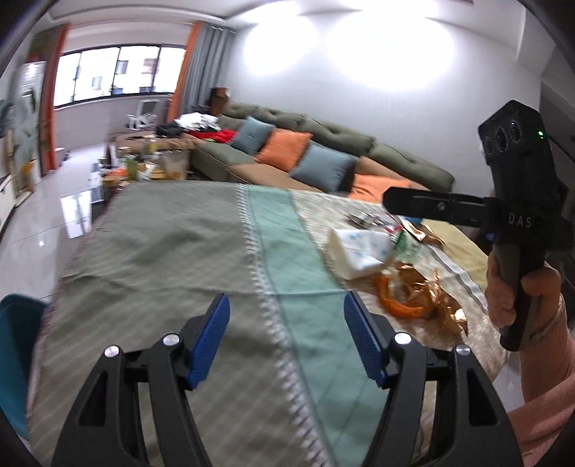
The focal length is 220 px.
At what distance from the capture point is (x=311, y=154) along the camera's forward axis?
64.57 inches

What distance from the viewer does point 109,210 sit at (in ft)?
0.80

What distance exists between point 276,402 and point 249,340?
0.05m

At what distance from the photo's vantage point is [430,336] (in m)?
0.20

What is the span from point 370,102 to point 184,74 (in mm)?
2704

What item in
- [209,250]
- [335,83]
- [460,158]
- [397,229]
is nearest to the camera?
[209,250]

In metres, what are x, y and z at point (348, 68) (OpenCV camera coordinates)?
(0.583, -1.646, 1.609)

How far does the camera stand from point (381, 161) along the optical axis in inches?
57.67

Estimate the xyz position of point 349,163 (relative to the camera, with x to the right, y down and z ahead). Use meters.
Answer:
(0.448, -0.560, 1.528)

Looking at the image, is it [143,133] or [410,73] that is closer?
[410,73]

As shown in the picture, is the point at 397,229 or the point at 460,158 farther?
the point at 460,158

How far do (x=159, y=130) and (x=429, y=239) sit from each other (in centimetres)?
277.1

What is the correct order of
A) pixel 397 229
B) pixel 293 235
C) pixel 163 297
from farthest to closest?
pixel 397 229 → pixel 293 235 → pixel 163 297

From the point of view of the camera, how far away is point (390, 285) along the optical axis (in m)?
0.27

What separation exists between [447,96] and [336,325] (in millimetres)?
1952

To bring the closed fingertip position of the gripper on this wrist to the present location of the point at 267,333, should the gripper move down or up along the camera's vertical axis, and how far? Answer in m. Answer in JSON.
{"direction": "down", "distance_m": 0.041}

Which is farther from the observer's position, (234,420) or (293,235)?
(293,235)

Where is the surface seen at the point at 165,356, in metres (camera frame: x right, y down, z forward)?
(-0.043, 0.041, 0.061)

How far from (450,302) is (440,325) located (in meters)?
0.04

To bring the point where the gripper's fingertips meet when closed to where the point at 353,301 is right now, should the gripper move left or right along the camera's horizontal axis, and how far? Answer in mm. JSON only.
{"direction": "right", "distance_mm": 32}

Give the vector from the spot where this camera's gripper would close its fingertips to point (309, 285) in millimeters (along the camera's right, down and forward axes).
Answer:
(23, 14, 100)

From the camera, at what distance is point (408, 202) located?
0.388 feet

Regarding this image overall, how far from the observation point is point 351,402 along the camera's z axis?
0.426 feet

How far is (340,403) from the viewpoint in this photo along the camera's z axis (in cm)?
12.8

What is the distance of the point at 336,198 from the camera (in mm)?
455

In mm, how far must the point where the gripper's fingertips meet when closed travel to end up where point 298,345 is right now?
63

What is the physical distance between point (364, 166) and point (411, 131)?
56.7 centimetres
